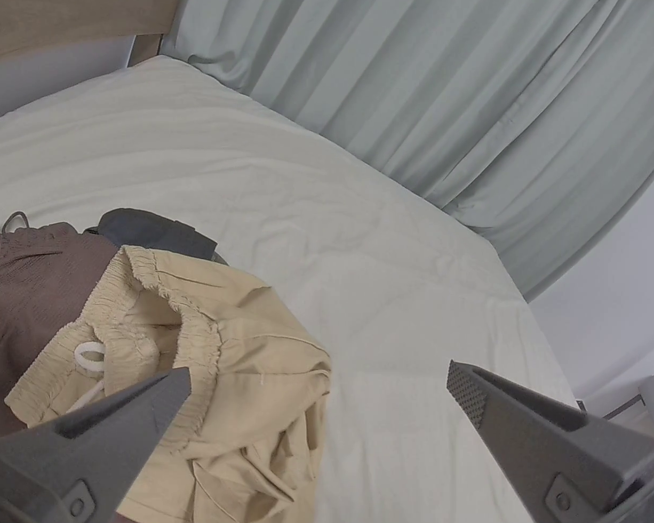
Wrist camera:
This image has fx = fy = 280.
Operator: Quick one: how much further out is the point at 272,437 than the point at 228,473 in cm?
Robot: 3.5 centimetres
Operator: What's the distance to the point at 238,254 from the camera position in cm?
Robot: 42.1 centimetres
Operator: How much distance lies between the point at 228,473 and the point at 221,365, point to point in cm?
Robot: 9.8 centimetres
